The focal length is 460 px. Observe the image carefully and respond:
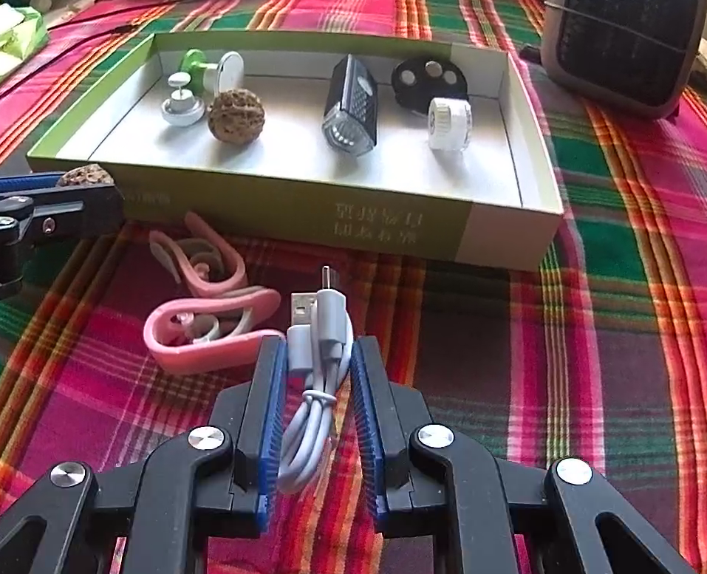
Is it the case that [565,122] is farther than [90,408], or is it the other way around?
[565,122]

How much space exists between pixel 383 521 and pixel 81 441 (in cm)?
11.9

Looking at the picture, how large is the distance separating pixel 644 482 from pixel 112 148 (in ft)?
0.998

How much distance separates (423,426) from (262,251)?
0.122 meters

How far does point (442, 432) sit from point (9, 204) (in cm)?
12.6

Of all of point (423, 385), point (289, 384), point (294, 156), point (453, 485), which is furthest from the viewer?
point (294, 156)

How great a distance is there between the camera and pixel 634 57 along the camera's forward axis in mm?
237

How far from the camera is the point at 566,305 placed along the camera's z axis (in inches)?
6.96

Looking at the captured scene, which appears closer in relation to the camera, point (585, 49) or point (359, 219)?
point (359, 219)

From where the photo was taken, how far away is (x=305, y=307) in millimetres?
134

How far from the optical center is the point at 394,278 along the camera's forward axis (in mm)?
182

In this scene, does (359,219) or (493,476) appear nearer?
(493,476)

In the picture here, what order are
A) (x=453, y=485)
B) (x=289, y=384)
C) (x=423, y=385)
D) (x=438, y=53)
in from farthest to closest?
(x=438, y=53)
(x=423, y=385)
(x=289, y=384)
(x=453, y=485)

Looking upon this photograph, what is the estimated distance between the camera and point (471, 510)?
64 mm

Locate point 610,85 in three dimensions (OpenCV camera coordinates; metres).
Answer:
(0.185, -0.134, 0.260)

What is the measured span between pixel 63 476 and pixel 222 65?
0.228 metres

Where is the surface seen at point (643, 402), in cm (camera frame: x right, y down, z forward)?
(11.5, 4.9, 15.0)

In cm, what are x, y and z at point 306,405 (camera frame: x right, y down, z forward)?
(-1.2, 3.2, 11.9)

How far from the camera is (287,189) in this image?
0.165 m

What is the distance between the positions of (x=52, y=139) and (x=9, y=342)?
0.342 ft

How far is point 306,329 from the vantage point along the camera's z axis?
0.127m

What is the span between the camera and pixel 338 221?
174 millimetres

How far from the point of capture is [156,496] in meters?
0.062
